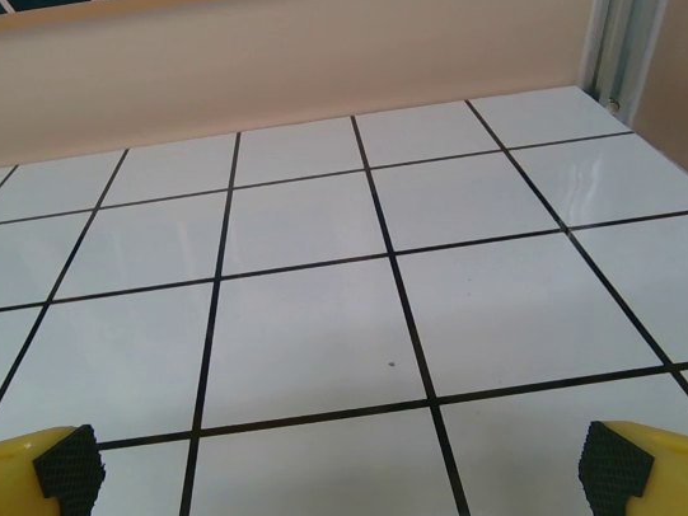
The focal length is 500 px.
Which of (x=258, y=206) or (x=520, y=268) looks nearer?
(x=520, y=268)

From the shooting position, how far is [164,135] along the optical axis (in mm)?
462

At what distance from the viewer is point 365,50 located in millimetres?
442

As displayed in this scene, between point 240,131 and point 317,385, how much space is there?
0.31 meters

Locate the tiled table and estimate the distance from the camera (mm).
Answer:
(304, 325), 251 mm

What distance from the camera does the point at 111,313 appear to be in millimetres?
271

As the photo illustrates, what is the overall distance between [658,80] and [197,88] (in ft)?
1.29

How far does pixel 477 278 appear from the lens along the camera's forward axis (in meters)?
0.27

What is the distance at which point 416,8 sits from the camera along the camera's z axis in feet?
1.41

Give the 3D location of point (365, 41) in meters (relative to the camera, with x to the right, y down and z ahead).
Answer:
(0.019, -0.188, 0.438)

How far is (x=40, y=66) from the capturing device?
1.384 feet

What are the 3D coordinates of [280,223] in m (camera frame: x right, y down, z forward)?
(-0.041, -0.022, 0.324)

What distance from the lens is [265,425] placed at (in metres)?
0.21

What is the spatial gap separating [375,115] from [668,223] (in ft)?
0.79

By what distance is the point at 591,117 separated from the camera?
0.40 metres

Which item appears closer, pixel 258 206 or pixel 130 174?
pixel 258 206

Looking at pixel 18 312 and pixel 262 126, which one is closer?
pixel 18 312

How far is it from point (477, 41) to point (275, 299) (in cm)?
32.0
